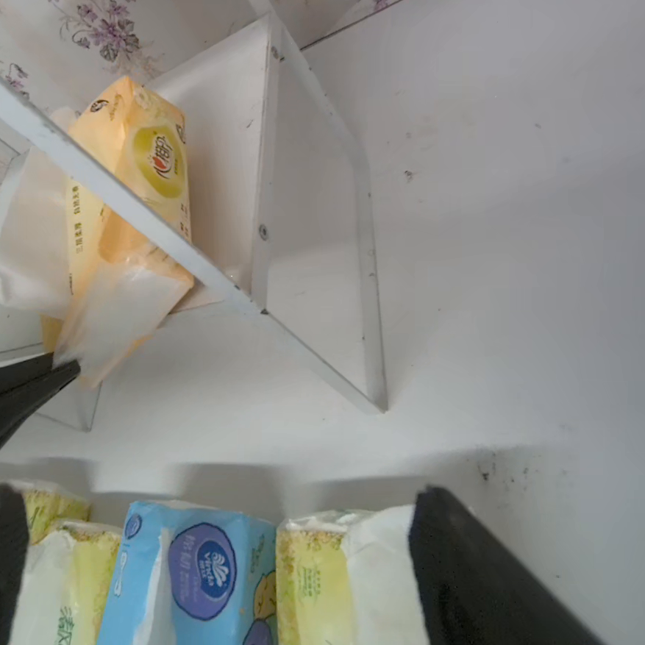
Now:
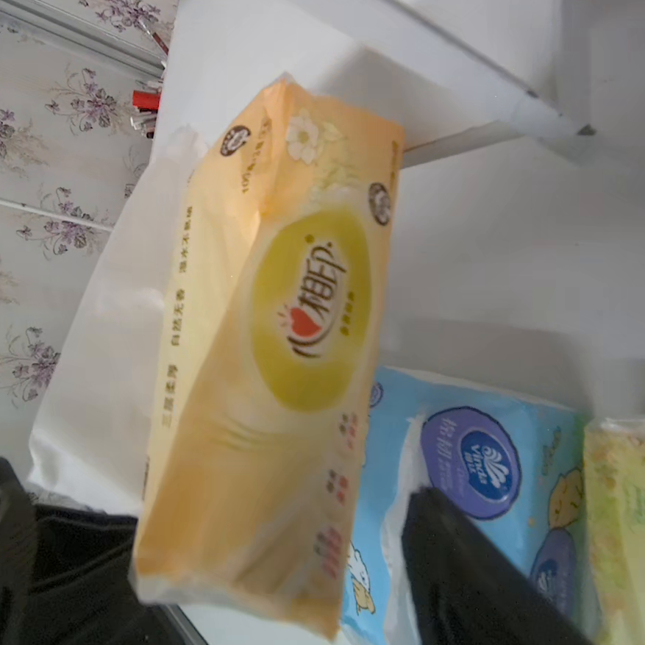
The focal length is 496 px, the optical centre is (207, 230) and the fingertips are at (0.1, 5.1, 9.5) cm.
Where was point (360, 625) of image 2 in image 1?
out of view
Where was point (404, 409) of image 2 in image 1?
[158, 533]
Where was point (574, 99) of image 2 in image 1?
[259, 294]
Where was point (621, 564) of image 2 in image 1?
[294, 630]
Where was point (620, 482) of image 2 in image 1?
[295, 567]
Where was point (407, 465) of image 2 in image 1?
[157, 580]
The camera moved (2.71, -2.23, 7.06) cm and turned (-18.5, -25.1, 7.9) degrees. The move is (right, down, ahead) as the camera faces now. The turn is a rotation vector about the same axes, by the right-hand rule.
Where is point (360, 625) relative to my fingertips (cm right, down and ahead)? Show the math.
Match in image 1: out of view, so can't triangulate
Estimated depth ~ 25.4 cm
Right of the camera ~ 7.8 cm
Down from the camera ~ 18.9 cm
From the fingertips = (right, down, depth) - fingertips = (7.8, 18.9, 25.4) - (0.1, 5.1, 9.5) = (7.7, 13.8, 15.9) cm
Would the fingertips close on that exact spot? no
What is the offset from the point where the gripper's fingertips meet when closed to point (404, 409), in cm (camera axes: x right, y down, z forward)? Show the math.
Match in image 1: (158, 533)
Lens distortion: small, but non-square pixels can throw off triangulation
Estimated depth ~ 25.1 cm
Right of the camera ~ 10.0 cm
Down from the camera ~ 8.4 cm
From the fingertips = (right, down, depth) - fingertips = (10.0, 8.4, 25.1) - (0.1, 5.1, 9.5) = (9.9, 3.3, 15.6) cm
Would the fingertips close on that exact spot? no
